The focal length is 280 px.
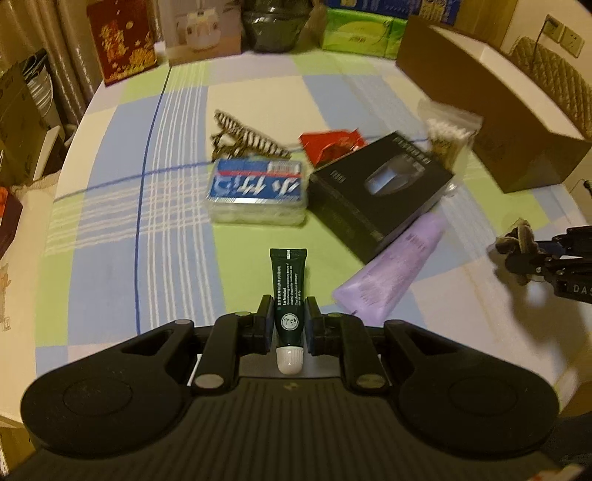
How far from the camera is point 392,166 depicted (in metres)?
0.229

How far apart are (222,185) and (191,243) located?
5.6cm

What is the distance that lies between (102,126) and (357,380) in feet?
1.390

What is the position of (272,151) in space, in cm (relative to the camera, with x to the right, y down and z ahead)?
(-2.0, -9.0, 28.7)

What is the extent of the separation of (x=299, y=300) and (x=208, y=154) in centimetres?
20.3

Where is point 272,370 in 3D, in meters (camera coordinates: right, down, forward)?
(-0.013, 0.094, 0.175)

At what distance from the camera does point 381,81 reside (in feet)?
1.320

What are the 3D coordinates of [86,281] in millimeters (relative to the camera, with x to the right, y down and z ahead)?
(-185, 42, 197)

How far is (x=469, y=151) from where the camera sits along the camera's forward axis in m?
0.236

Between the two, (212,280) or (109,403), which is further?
(212,280)

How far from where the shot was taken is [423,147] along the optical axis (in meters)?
0.318

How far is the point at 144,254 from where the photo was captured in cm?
21.7

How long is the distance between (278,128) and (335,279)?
0.194 m

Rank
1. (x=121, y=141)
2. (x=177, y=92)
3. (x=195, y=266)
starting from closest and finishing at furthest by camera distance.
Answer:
(x=195, y=266) < (x=121, y=141) < (x=177, y=92)

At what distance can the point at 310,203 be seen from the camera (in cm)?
23.9

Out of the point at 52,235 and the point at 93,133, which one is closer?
the point at 52,235

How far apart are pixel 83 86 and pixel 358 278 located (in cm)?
163.4

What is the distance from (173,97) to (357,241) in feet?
1.086

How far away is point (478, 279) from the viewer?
8.70 inches

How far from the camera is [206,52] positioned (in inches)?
15.61

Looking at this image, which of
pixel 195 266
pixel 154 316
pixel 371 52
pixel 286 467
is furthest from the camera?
pixel 371 52

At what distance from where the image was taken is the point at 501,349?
18.2 centimetres

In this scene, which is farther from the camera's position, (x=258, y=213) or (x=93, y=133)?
(x=93, y=133)
